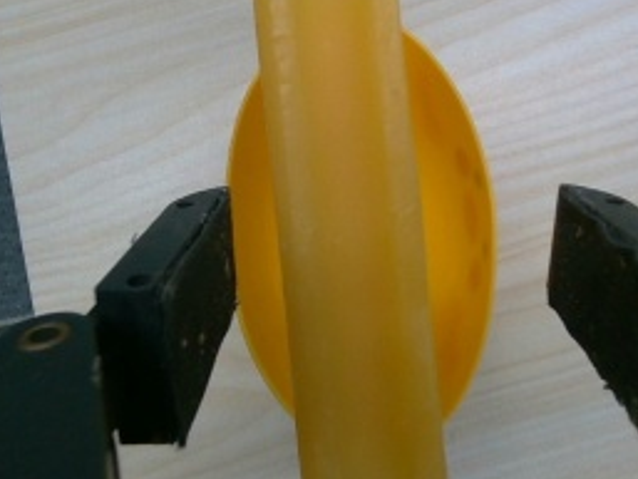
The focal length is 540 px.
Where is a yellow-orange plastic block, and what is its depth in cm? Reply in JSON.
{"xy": [328, 16], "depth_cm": 10.8}
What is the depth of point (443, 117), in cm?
17.2
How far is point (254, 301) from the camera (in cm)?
16.4
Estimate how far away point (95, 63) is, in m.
0.224
